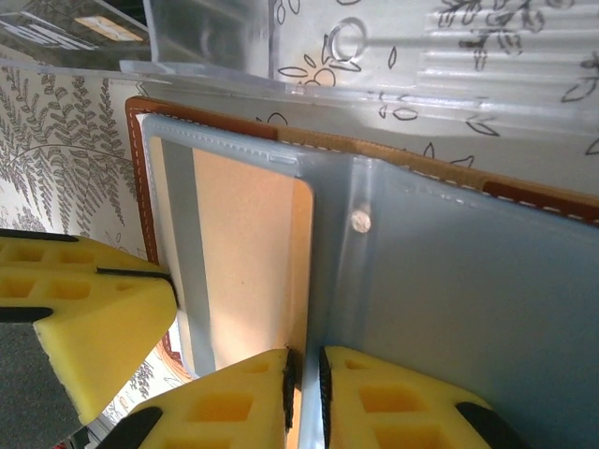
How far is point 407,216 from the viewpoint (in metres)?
0.067

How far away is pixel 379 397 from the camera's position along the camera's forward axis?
7.1 cm

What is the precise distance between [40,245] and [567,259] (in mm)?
137

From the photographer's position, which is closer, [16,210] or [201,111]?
[201,111]

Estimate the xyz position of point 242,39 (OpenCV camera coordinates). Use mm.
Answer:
(-13, -41, 80)

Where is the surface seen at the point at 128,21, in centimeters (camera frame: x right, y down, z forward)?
(-3.0, -3.5, 6.3)

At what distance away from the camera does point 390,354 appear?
0.254 feet

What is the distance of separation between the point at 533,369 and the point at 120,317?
0.098 m

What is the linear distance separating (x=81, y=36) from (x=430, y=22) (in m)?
0.072

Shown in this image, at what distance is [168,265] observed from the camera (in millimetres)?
115

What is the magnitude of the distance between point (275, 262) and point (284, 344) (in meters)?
0.022

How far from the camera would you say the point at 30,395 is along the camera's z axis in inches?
3.48

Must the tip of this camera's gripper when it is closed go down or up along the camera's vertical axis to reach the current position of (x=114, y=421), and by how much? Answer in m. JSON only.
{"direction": "down", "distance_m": 0.095}

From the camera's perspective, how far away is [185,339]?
0.125 m

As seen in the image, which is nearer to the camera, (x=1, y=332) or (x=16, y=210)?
(x=1, y=332)

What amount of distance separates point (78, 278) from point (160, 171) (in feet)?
0.129

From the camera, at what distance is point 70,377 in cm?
9.1

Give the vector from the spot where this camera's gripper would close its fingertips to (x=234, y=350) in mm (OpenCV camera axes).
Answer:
(-21, 1, 12)

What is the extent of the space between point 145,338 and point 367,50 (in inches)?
3.90

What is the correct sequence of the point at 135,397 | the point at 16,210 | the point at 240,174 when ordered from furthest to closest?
1. the point at 16,210
2. the point at 135,397
3. the point at 240,174

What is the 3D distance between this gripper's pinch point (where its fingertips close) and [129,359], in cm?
5.3

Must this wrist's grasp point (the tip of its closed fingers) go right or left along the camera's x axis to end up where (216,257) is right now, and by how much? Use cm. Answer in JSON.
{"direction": "left", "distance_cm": 2.3}

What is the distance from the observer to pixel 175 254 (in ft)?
0.356

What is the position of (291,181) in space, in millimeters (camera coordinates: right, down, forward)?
(-2, -8, 71)

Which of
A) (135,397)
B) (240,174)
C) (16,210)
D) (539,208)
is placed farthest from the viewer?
(16,210)

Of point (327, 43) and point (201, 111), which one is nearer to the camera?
point (327, 43)

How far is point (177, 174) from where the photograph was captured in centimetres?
9.3
